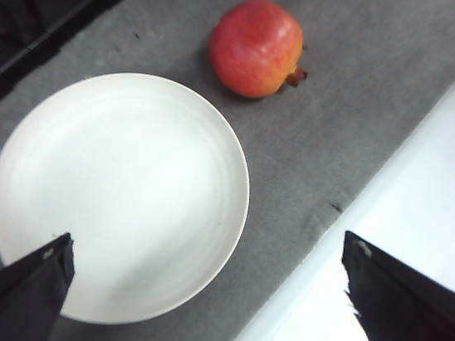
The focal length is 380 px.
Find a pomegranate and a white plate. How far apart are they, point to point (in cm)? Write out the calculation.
Pomegranate: pixel (256, 41), depth ~ 30.1 cm
White plate: pixel (125, 162), depth ~ 33.0 cm
Gap across the image ~ 14.8 cm
Depth gap = 33.0 - 30.1 = 2.9 cm
Straight-line distance = sqrt(gap across the image**2 + depth gap**2) = sqrt(14.8**2 + 2.9**2) = 15.1 cm
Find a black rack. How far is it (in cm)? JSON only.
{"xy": [11, 14], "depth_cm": 35.1}
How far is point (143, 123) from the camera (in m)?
0.34
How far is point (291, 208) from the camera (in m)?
0.32
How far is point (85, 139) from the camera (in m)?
0.34
